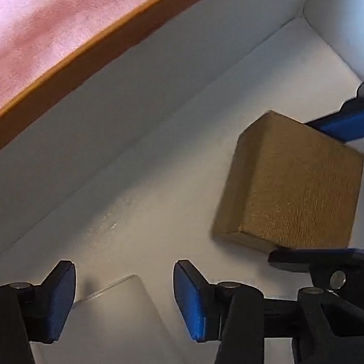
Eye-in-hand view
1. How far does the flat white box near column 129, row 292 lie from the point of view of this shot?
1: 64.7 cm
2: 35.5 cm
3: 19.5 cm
3
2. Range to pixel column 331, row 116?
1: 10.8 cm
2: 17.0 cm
2
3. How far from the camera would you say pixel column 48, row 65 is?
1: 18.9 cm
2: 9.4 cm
1
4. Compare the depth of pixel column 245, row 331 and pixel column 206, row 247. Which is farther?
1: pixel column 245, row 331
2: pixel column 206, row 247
2
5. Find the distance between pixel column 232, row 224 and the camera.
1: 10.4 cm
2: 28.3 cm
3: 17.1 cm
3
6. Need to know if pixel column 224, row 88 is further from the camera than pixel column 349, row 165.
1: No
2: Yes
2
